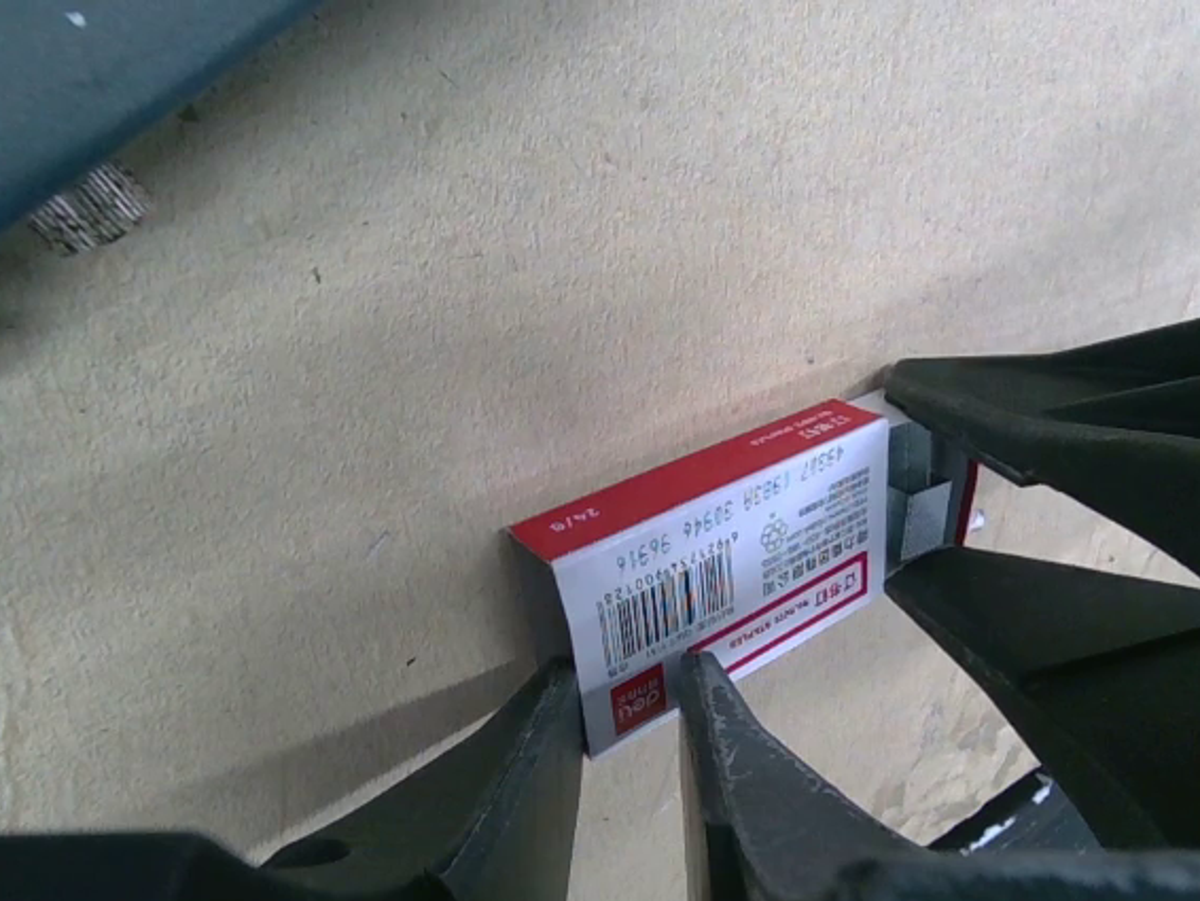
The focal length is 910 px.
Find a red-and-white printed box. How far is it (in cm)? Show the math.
Pixel: (721, 556)
Edge pixels: (538, 646), (885, 502)
Apparent span = sqrt((885 - 538)^2 + (646 - 502)^2) = 376 px
Real span: about 6.7 cm
Distance = focal length * real span / apparent span = 910 * 6.7 / 376 = 16.2 cm
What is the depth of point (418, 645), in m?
0.14
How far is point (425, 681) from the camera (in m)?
0.14
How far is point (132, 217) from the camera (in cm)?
8.0
